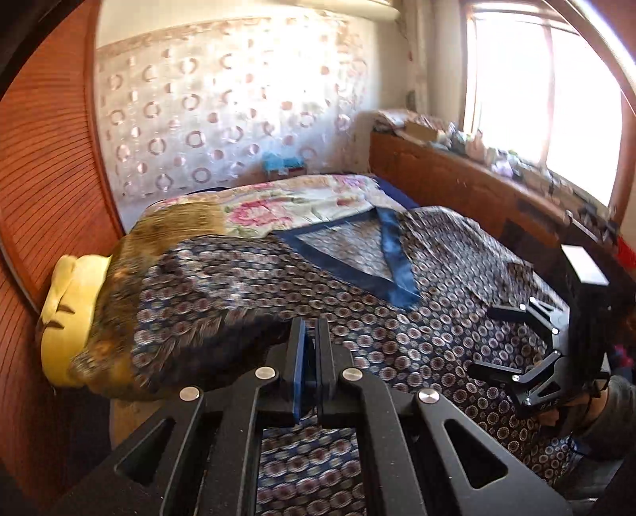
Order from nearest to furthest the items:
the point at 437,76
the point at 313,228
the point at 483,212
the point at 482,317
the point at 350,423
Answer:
1. the point at 350,423
2. the point at 482,317
3. the point at 313,228
4. the point at 483,212
5. the point at 437,76

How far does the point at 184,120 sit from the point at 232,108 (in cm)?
39.6

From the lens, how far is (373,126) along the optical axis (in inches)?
80.48

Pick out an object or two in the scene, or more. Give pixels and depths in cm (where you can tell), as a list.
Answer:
- brown furry cushion (175,222): 32.1 cm
- floral cover (299,197): 123.3 cm
- yellow plush toy (68,312)
- wooden cabinet (457,178): 138.1 cm

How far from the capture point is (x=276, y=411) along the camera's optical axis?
5.8 cm

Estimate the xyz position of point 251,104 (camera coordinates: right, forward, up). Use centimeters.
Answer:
(-48.8, 160.5, 130.3)

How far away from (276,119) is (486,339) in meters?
2.07

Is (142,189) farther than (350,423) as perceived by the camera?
Yes

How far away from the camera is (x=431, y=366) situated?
0.23 metres

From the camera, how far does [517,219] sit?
1.04 metres

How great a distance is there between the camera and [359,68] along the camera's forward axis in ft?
5.41

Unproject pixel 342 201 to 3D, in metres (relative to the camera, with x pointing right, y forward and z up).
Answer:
(0.149, 1.223, 0.338)

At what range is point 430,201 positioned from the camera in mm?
1670

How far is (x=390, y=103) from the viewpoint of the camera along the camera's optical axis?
6.406 ft

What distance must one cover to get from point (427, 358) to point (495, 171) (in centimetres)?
158.1

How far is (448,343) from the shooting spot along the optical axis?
25.0 cm

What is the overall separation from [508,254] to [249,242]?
49.9cm

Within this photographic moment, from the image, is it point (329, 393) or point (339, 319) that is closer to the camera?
point (329, 393)
